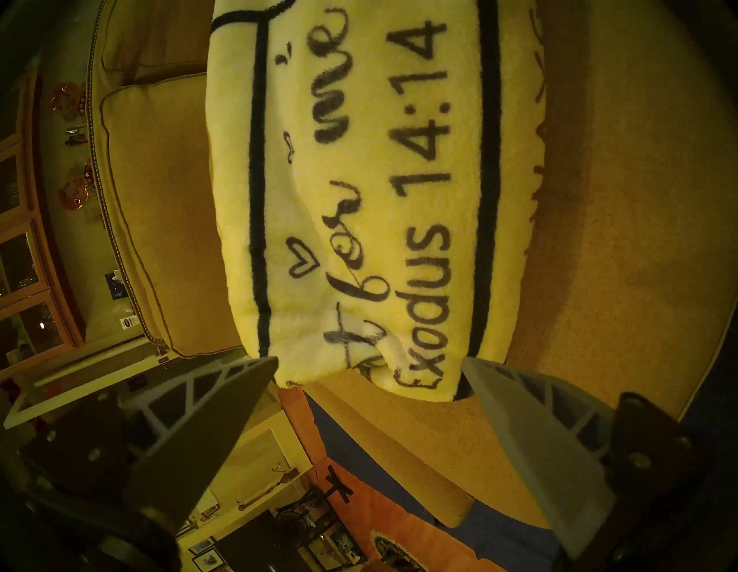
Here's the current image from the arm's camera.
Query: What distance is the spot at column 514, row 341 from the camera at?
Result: Depth: 21.2 cm.
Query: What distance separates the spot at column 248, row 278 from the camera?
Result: Around 20.9 cm.
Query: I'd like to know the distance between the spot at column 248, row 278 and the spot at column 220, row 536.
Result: Close to 434.1 cm.
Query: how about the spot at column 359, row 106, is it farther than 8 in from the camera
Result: no
